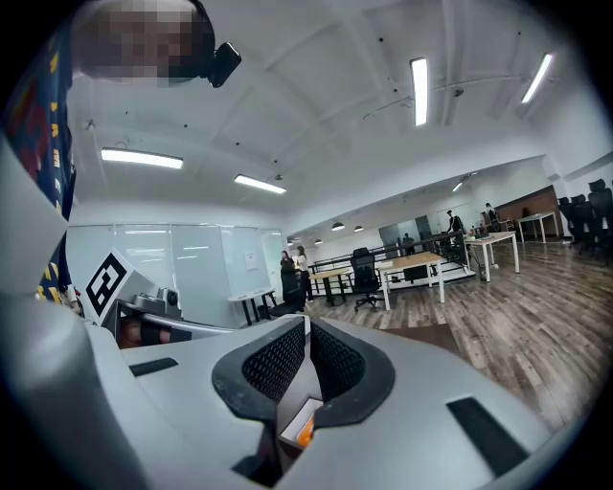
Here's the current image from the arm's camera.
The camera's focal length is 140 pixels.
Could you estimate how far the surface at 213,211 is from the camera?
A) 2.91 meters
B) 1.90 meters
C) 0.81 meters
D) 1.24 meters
A

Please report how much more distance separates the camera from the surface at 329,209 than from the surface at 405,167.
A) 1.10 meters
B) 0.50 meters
A

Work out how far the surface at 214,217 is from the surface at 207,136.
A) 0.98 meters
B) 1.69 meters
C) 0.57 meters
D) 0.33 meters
B

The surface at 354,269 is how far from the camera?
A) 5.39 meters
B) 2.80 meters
B

